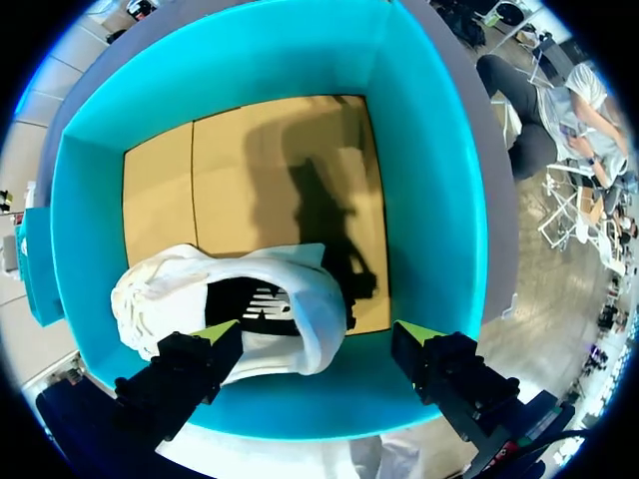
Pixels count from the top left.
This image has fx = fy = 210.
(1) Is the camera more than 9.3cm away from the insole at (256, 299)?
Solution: yes
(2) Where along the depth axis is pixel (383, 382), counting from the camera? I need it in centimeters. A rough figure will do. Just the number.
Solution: 13
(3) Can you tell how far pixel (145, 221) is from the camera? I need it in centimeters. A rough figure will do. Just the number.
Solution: 21
